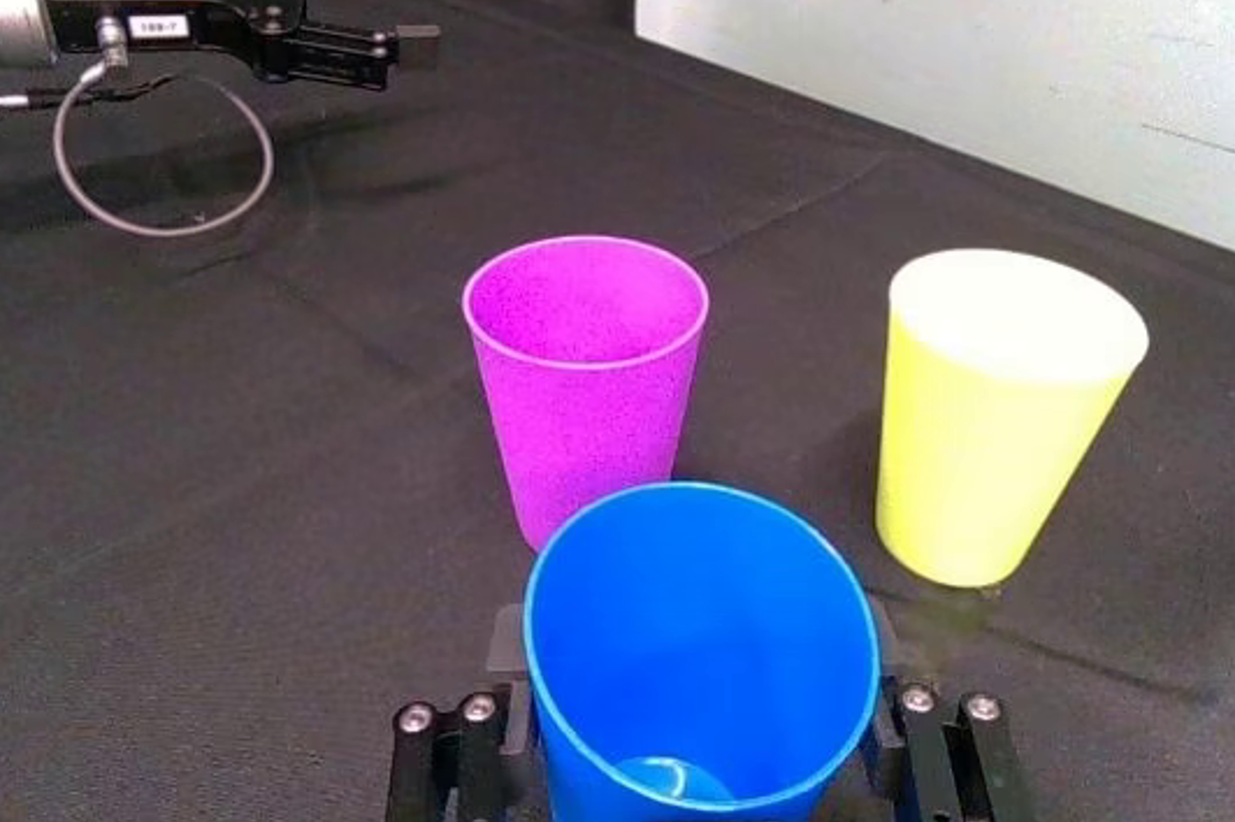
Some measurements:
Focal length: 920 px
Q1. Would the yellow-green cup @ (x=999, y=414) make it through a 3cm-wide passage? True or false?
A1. False.

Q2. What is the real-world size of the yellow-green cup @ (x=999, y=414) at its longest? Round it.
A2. 9cm.

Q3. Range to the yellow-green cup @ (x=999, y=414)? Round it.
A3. 22cm.

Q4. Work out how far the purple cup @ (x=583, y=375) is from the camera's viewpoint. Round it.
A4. 21cm.

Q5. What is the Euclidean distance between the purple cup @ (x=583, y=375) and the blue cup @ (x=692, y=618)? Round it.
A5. 6cm.

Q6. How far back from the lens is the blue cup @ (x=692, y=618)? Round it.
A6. 18cm.

